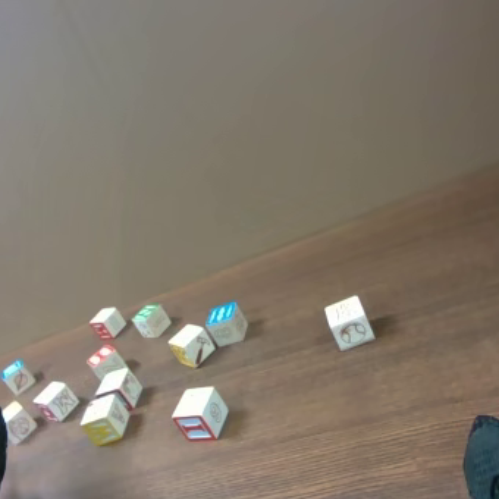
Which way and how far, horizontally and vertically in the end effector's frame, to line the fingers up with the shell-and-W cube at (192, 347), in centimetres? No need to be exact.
5 centimetres left, 20 centimetres down
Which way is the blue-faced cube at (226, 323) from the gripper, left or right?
left
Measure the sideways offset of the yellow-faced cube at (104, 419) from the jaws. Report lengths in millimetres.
119 millimetres left
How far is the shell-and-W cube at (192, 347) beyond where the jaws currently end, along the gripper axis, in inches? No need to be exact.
about 13 inches
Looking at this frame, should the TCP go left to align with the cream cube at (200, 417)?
yes
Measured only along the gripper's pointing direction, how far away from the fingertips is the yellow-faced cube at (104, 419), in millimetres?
about 255 millimetres
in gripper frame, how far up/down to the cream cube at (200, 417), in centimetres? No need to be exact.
19 centimetres down
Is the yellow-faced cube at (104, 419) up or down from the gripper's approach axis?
down
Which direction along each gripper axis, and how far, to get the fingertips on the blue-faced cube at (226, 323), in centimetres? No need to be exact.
1 centimetre left, 18 centimetres down, 33 centimetres forward
